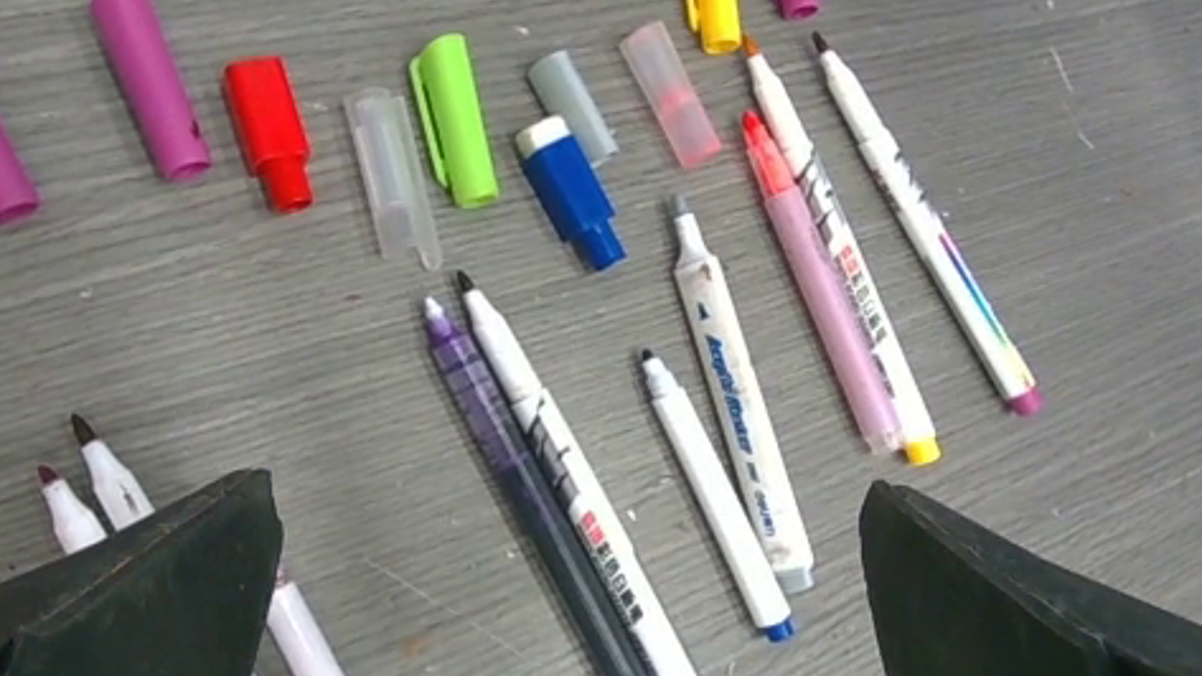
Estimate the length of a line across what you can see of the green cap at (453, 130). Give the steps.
Physical size ≈ 4.1 cm
Edges: (434, 42), (470, 206)
Size in the image = √((470 − 434)² + (206 − 42)²) = 168 px
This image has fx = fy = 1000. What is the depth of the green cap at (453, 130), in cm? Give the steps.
Distance from the camera = focal length × physical size / size in the image = 1000 × 4.1 / 168 = 24.4 cm
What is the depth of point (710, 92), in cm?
28.8
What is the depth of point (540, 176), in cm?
25.4
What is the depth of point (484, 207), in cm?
25.3
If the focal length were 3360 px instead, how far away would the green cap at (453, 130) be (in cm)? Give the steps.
Distance from the camera = focal length × physical size / size in the image = 3360 × 4.1 / 168 = 82.0 cm
